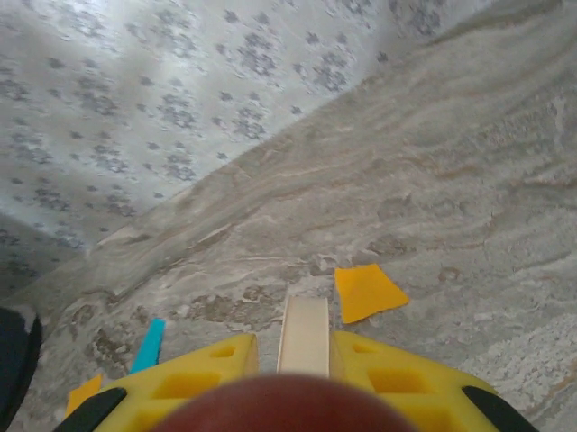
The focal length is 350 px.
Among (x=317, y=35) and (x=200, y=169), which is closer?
(x=317, y=35)

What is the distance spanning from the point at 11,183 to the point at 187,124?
247 millimetres

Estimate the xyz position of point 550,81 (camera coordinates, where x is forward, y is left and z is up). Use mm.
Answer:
(291, -217, 113)

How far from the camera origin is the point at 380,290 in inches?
10.78

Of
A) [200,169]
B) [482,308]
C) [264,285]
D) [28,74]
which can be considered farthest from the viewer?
[200,169]

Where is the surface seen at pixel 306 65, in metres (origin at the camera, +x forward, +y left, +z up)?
(0.396, -0.018, 0.171)

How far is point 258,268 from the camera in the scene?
353 millimetres

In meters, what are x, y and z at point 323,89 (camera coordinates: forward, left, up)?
(0.422, -0.040, 0.153)

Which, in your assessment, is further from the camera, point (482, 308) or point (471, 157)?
point (471, 157)

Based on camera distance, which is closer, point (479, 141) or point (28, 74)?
point (479, 141)

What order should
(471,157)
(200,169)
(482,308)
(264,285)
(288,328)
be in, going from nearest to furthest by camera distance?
(288,328) < (482,308) < (471,157) < (264,285) < (200,169)

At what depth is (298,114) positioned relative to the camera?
1.450 ft

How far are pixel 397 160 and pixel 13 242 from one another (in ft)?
1.864

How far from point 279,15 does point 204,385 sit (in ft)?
1.213

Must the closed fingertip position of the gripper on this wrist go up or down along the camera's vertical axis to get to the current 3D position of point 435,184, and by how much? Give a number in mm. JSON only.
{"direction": "up", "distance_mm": 62}

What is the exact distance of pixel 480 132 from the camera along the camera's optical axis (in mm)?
300

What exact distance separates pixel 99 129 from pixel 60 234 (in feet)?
0.709

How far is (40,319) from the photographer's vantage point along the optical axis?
52.7 centimetres

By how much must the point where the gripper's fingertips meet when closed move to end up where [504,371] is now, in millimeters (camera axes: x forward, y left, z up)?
(114, -127, -57)

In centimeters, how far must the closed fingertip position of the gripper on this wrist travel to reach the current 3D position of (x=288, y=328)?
0.6

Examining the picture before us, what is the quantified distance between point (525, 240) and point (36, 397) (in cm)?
55.3

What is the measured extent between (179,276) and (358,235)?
219mm

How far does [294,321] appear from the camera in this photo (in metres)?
0.099

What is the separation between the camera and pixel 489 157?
0.284 m

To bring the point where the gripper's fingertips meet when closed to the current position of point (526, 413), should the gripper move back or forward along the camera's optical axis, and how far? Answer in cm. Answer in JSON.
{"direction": "forward", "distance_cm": 9.9}

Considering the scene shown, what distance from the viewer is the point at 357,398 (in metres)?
0.060

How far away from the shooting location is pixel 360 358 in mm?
74
